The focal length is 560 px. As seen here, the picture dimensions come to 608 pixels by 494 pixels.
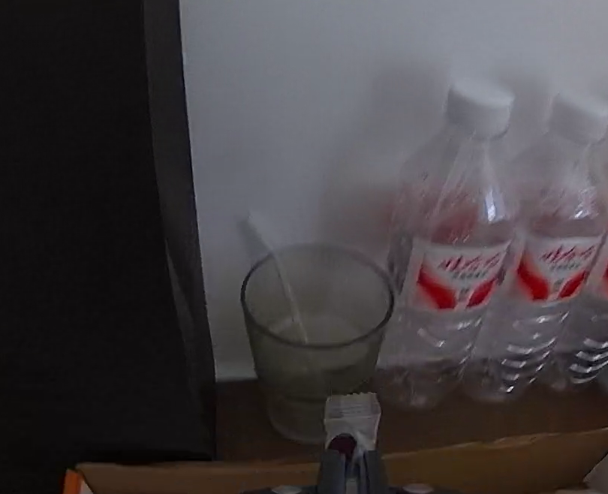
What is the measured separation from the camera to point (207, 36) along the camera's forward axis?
0.26 m

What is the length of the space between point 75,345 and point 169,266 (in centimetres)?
6.1

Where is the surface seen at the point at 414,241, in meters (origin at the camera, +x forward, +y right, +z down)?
(0.293, 0.058, -0.003)

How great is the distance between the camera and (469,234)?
0.28 m

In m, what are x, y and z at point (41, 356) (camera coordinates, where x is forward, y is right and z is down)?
(0.219, -0.114, 0.043)

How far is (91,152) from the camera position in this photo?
166 mm

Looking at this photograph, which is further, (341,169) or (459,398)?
(459,398)

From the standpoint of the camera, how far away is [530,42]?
27.4 centimetres

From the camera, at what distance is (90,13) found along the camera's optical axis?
0.14 metres

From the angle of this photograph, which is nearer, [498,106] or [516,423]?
[498,106]

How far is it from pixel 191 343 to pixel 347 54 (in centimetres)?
16.1

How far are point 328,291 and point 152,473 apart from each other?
0.488 ft

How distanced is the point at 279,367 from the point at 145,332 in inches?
4.26

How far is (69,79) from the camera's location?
15.1 cm

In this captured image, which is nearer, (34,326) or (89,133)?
(89,133)

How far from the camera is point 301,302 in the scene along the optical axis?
0.34 metres

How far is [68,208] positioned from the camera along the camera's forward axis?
178 millimetres
